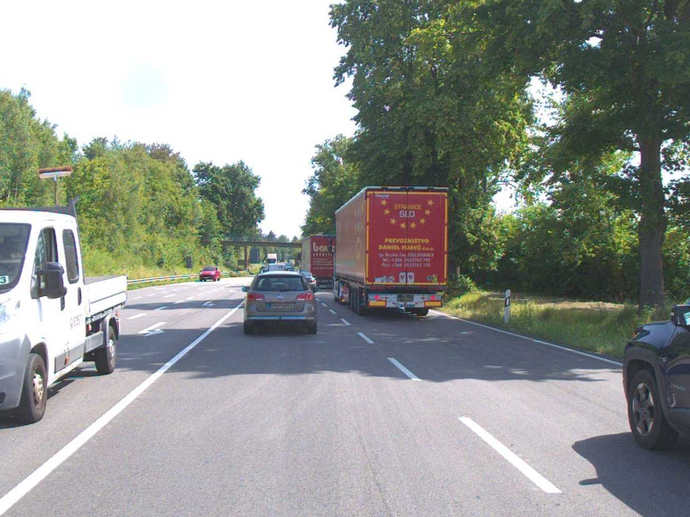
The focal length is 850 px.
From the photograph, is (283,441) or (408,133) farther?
(408,133)

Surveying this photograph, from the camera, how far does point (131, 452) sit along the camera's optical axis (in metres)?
6.96

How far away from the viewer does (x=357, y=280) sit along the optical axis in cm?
2904

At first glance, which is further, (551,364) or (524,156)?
(524,156)

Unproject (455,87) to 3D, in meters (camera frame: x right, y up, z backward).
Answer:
(5.50, 8.10, -42.42)

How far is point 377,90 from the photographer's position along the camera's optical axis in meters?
47.3

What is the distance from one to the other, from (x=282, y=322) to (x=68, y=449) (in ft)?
39.0

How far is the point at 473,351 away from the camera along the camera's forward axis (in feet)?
53.2

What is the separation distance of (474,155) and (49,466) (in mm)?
35677

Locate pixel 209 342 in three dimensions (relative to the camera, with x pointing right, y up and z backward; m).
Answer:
(-2.85, -1.69, -17.67)

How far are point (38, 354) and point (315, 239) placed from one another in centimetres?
5541

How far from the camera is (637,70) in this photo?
65.2 ft

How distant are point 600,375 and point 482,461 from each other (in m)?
6.47

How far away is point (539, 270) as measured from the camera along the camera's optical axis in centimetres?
4318

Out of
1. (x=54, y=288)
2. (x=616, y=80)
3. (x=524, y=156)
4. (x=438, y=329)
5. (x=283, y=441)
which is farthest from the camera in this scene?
(x=524, y=156)

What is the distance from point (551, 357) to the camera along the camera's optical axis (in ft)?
50.6

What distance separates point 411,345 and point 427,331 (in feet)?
12.7

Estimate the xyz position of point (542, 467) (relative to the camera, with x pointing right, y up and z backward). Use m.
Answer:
(1.53, -1.55, -6.64)

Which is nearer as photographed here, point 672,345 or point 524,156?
point 672,345

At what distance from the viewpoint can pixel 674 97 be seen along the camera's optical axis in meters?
20.5

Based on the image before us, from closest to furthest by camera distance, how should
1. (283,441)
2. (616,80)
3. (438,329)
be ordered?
(283,441) < (616,80) < (438,329)

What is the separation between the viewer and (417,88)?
43.1 m

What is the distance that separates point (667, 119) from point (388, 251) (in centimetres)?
883
